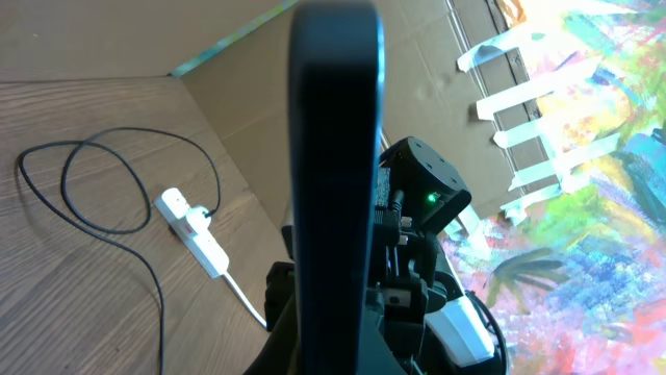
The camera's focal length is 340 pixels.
Quick one: the surface at (279, 288) or the surface at (500, 144), which is farther out from the camera?
Answer:
surface at (500, 144)
Give me the range from the camera to the surface at (282, 302). (Unit: m) Digits only.
Answer:
0.204
is the surface at (571, 313) behind the surface at (535, 24) depth-wise
Answer:
Yep.
What depth would a depth sensor at the camera report for the surface at (632, 355) (m)? Digits only.
Answer:
1.202
